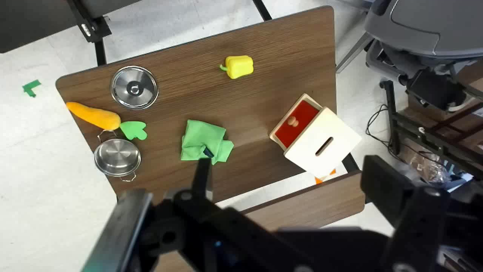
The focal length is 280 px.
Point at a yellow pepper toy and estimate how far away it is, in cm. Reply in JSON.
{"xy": [239, 67], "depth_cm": 59.3}
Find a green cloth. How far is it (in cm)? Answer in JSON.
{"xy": [203, 139], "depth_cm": 64.4}
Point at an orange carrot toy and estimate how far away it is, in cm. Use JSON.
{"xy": [94, 115], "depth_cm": 57.3}
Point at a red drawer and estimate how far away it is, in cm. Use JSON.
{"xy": [301, 125], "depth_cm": 66.3}
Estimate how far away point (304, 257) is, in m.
0.08
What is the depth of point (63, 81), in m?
0.56
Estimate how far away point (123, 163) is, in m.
0.64
